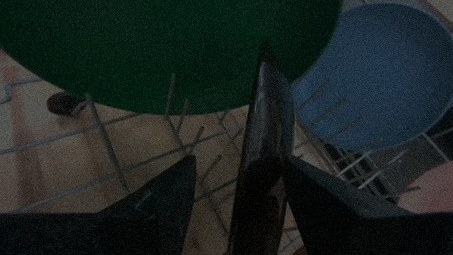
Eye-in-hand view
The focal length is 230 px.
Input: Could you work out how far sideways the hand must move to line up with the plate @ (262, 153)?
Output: 0.2 inches right.
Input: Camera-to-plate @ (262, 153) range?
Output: 3.8 inches.
